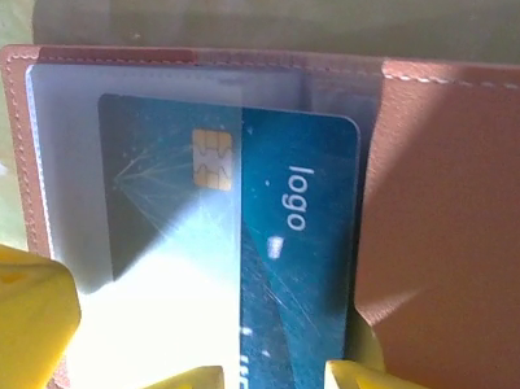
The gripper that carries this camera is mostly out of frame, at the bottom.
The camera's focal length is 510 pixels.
> Calculate the gripper-frame translation, excluding approach, that aligns the gripper with the blue credit card. (in cm) Just the number. Positive means right and up.
-0.6, +3.3
> How far should the end effector advance along its axis to be level with the blue credit card in cm? Just the number.
1.4
